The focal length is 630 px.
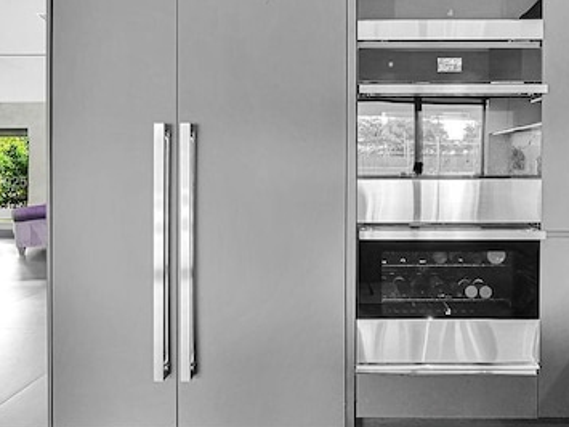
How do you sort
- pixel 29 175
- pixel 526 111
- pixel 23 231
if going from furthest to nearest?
pixel 29 175 > pixel 23 231 > pixel 526 111

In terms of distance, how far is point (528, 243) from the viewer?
2.41m

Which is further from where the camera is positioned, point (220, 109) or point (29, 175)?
point (29, 175)

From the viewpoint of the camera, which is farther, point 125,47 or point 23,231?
point 23,231

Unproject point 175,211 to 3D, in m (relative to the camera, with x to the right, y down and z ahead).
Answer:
(-0.41, -0.01, 2.44)

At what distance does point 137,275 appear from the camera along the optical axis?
2.46 m

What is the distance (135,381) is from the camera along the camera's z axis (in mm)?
2494

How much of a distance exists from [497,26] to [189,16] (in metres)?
1.18

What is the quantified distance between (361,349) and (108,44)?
59.9 inches

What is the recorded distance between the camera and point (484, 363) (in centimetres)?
245

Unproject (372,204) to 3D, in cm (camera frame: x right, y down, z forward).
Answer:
(34, -4, 243)

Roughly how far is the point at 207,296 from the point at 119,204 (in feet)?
1.59

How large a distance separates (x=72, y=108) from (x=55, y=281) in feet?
2.18

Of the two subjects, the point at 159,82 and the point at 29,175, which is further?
the point at 29,175

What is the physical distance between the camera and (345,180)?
7.89ft

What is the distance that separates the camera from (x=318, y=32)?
2373 mm

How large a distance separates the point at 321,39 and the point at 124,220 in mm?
1024

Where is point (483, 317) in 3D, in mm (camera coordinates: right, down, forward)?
(788, 409, 2458)

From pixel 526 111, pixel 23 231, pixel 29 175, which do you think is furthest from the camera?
pixel 29 175

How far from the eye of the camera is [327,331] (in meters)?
2.45

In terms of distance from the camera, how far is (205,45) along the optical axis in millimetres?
2394

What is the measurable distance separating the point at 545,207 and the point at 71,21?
1968 mm

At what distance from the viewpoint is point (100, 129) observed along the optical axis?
244 centimetres
